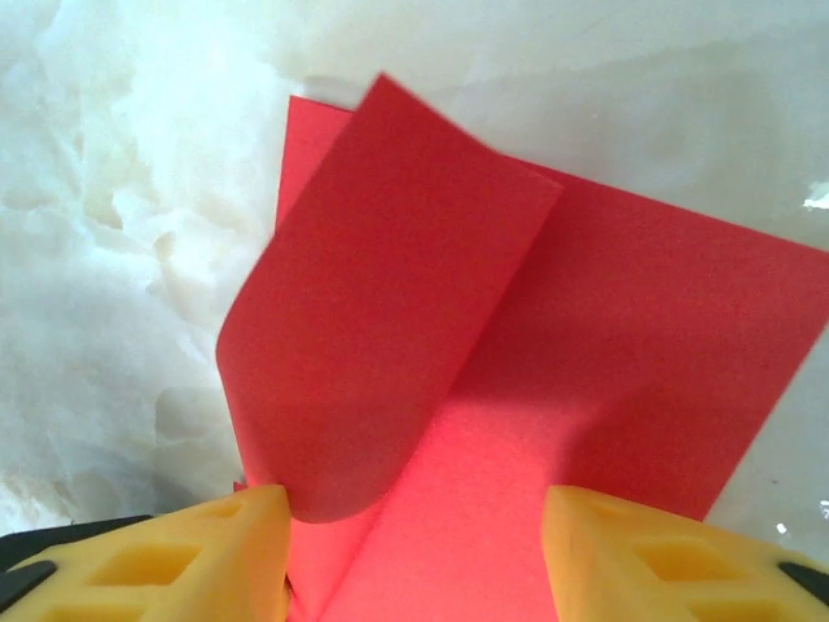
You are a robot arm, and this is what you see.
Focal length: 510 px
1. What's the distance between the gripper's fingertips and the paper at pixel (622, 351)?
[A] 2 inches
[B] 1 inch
[A]
